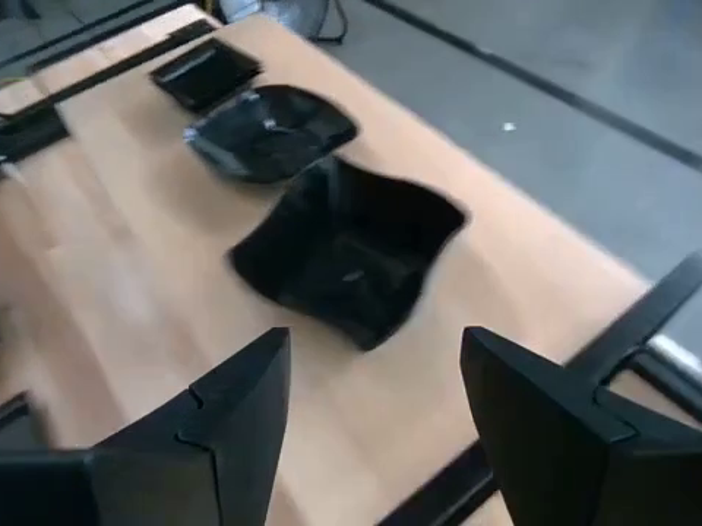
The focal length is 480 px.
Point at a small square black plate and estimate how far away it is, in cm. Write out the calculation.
Position in the image: (214, 70)
Endpoints: (171, 95), (242, 54)
Size in pixels = √((242 − 171)² + (95 − 54)²) = 82 px
Physical size ≈ 6.1 cm
Distance = focal length × physical size / size in pixels = 480 × 6.1 / 82 = 35.7 cm
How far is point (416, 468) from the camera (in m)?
0.19
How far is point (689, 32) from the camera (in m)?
1.97
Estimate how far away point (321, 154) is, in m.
0.28
